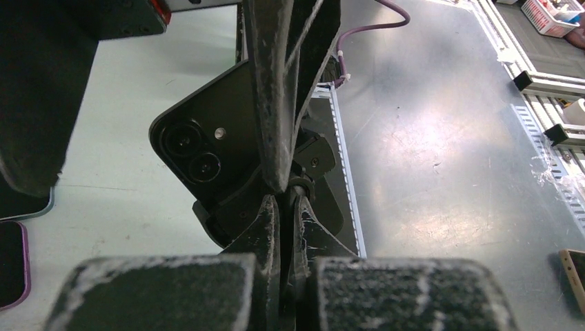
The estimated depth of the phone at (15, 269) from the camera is 23.4 centimetres.
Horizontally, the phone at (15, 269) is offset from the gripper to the left.
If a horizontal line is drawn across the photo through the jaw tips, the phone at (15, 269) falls below it.
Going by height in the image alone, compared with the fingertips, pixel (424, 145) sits higher.
